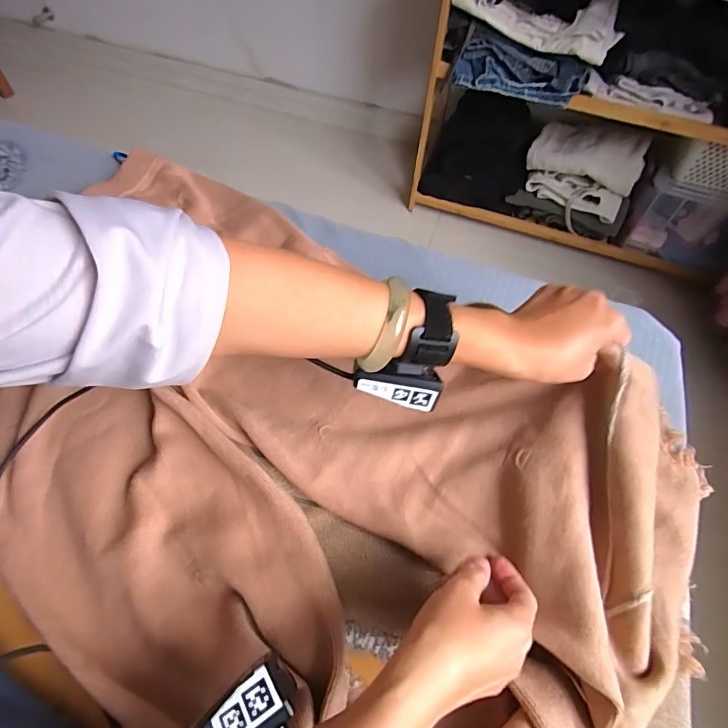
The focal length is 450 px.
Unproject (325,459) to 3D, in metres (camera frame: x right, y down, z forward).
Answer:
(-0.037, 0.092, 0.432)

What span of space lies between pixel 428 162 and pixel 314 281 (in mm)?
1281

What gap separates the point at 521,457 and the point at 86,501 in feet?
1.340

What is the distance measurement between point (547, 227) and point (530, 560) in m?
1.226

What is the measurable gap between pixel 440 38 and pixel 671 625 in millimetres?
1156

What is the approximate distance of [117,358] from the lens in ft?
0.740

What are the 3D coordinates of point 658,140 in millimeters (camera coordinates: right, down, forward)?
(742, -565, 1132)

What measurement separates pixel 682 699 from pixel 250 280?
0.459 m

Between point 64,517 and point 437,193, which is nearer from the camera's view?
point 64,517

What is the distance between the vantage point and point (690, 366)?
131.7 cm

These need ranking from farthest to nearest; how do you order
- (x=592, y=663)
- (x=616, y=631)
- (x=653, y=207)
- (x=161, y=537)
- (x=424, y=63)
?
(x=424, y=63)
(x=653, y=207)
(x=161, y=537)
(x=616, y=631)
(x=592, y=663)

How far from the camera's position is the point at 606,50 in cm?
92.8

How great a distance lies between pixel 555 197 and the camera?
4.206ft

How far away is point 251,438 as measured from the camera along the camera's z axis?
1.413ft

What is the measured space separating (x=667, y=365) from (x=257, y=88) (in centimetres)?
179.5

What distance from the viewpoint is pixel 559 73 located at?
990 millimetres

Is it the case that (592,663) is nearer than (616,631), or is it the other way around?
(592,663)

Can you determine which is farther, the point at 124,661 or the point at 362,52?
the point at 362,52

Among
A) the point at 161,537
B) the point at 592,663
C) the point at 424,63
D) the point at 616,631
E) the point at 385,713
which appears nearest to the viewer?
the point at 385,713

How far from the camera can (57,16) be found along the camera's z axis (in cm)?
174.8

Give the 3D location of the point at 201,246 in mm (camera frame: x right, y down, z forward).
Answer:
(-86, -62, 239)

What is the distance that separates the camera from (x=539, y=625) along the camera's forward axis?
0.327 metres

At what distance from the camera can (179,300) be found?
0.231 m
